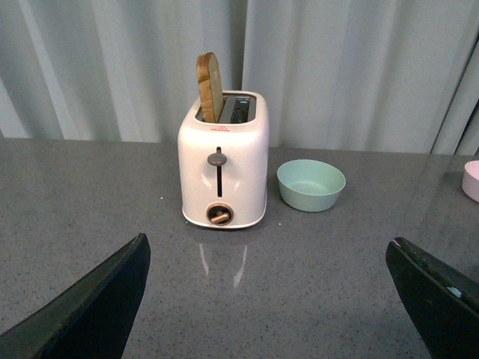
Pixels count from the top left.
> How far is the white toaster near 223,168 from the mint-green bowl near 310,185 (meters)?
0.244 meters
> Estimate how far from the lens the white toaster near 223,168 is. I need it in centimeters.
39.5 centimeters
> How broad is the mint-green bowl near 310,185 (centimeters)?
11.4 centimeters
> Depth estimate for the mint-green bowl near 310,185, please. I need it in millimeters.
579 millimeters
